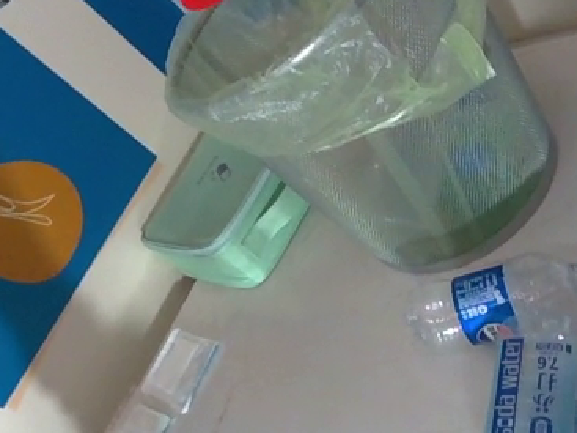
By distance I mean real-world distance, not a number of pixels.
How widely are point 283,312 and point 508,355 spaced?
1.058ft

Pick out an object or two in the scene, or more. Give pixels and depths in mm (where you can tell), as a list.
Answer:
- bin (437, 183): 519 mm
- soda-water bottle (529, 413)

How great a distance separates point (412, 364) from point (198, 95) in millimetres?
306

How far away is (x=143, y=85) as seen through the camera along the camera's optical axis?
35.66 inches

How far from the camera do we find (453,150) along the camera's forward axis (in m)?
0.50

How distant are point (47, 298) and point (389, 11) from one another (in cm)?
60.8

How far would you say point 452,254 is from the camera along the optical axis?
0.58m

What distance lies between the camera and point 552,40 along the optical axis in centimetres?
70.4

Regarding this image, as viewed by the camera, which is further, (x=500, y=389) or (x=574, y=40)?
(x=574, y=40)

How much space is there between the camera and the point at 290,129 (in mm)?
463

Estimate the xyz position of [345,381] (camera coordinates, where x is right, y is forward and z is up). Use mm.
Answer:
(54, 595, -161)

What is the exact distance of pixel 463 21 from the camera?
0.46 metres

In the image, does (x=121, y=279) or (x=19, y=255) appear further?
(x=121, y=279)

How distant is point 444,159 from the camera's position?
50.6 cm

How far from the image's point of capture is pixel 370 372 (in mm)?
583

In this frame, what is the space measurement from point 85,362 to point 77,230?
0.19 m

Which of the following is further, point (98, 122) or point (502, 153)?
point (98, 122)

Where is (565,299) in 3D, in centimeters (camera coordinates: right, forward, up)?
(20.6, 47.2, -6.3)
